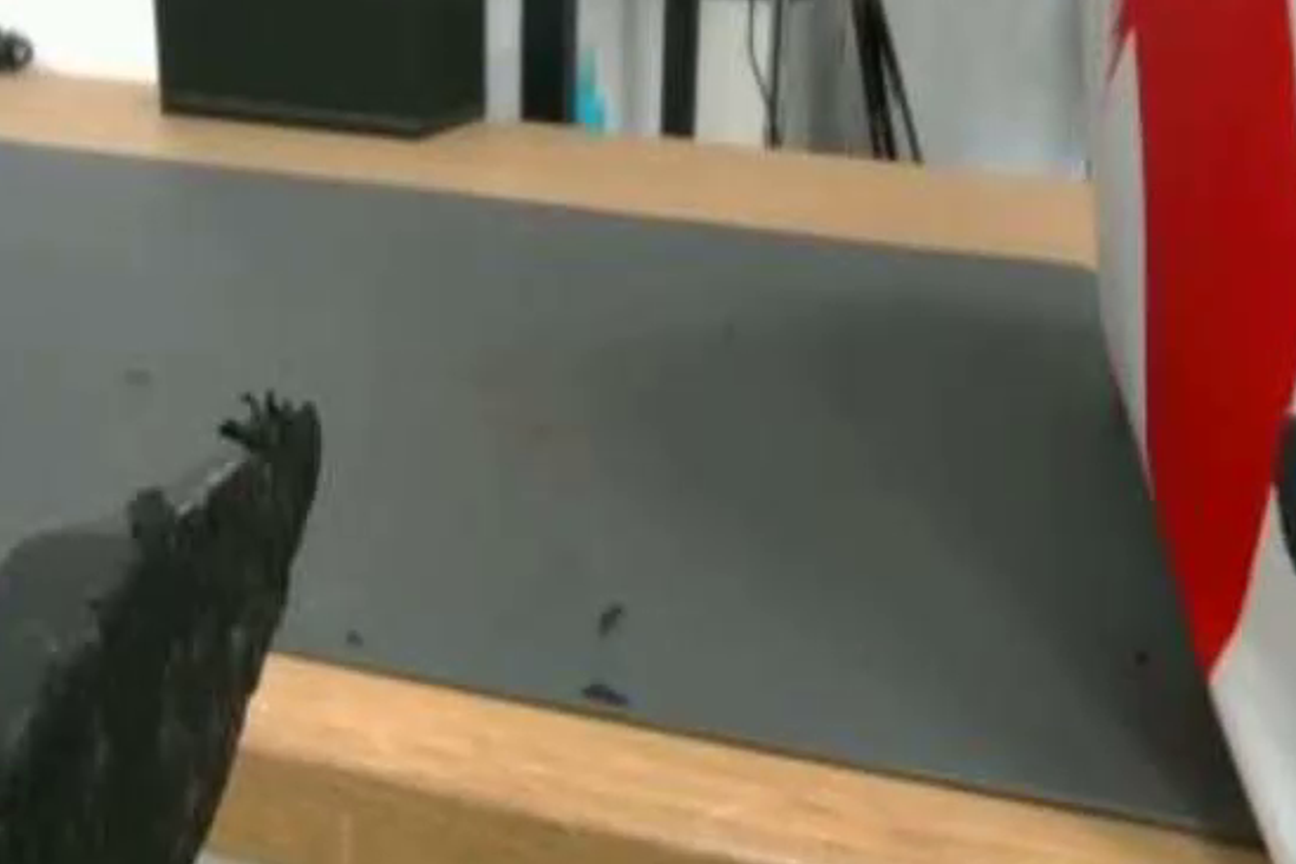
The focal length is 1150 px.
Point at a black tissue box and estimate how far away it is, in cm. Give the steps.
Position in the image: (298, 34)
Edge pixels: (157, 25), (482, 42)
Apparent size = sqrt((482 - 157)^2 + (42 - 25)^2) = 325 px
Actual size: about 22.5 cm
Distance = focal length * actual size / apparent size = 1150 * 22.5 / 325 = 79.6 cm
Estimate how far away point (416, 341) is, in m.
0.444
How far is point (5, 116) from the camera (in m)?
0.787
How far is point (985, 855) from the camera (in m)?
0.233
